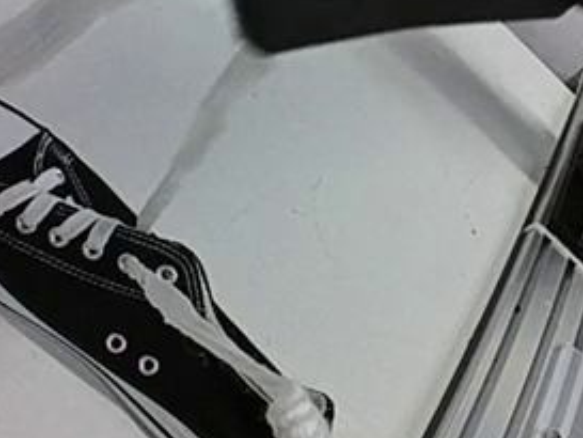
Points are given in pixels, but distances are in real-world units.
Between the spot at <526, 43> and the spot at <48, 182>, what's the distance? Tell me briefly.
~0.603 meters
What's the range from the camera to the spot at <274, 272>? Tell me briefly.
0.427 meters.
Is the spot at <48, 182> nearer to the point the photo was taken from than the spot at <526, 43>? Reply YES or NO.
YES.
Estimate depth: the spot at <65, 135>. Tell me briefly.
About 0.399 meters from the camera.
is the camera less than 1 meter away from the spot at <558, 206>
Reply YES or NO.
YES.
